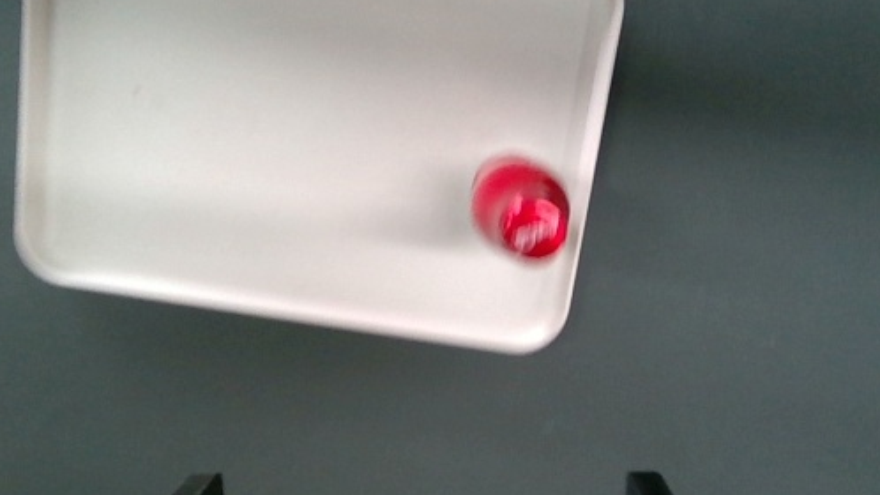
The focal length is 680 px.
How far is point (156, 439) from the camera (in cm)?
47.7
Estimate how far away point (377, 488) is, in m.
0.487
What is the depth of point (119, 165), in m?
0.444
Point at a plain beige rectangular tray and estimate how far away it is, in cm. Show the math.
Pixel: (273, 85)
Edges: (22, 68), (596, 157)
Apparent size = √((596 − 22)² + (157 − 68)²) = 581 px
Real size ≈ 37.5 cm
Distance = focal length × real size ÷ apparent size = 680 × 37.5 ÷ 581 = 43.9 cm
